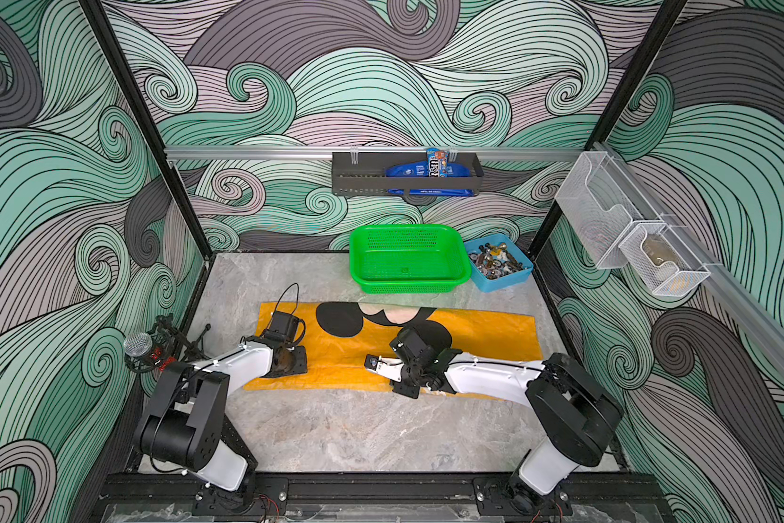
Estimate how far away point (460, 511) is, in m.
0.73
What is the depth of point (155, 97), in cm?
87.4
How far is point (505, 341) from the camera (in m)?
1.01
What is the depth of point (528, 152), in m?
0.98
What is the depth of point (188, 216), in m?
1.12
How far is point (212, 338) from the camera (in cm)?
101.7
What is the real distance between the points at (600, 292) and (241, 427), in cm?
101.9
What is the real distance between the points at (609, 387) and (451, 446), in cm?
47.0
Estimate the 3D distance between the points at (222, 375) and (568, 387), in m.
0.51
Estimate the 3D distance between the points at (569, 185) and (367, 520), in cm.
98.1
